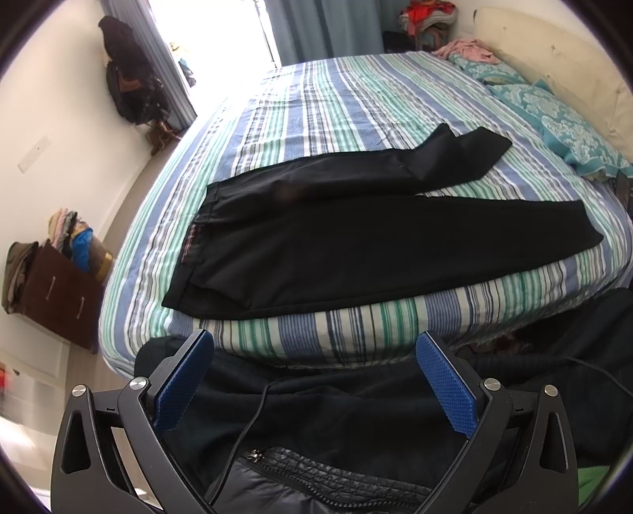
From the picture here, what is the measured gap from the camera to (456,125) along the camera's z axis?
1.903 feet

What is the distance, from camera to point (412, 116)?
0.629 m

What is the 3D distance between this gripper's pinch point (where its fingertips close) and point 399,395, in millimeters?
170

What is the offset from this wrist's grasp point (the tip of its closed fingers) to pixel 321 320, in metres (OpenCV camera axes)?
(0.010, 0.043, 0.188)

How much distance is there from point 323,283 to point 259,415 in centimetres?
19.4

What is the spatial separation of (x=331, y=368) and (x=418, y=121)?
0.707m

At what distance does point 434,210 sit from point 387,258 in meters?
0.134

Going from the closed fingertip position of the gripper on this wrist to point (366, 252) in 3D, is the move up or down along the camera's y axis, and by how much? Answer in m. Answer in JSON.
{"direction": "up", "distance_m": 0.049}

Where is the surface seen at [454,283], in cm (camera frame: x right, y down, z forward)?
(19.9, 3.0, 30.4)

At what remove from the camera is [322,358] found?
33.5 cm

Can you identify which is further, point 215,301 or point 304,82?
point 304,82

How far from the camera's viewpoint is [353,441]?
190mm

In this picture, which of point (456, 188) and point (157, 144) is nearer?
point (456, 188)

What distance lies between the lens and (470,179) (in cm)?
42.1

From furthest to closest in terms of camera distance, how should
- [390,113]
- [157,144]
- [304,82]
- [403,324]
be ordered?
[157,144] → [304,82] → [390,113] → [403,324]

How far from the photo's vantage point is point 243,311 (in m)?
0.339

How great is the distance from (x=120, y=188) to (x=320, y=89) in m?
1.952

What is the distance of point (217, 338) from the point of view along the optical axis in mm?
339

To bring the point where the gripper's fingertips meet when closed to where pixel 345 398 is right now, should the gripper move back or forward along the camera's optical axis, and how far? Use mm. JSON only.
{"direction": "forward", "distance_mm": 97}

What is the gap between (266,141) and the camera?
25.61 inches

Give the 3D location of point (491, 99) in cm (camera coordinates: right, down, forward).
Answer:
(75.4, -69.2, 65.2)

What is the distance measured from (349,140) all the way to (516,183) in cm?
43.9

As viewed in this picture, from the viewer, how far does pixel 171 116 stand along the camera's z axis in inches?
77.54

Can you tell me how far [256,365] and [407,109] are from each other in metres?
0.841

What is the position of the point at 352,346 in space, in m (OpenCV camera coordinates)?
(0.053, 0.114, 0.318)

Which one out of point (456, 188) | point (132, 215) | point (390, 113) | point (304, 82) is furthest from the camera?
point (132, 215)

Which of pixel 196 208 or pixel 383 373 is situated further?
pixel 196 208
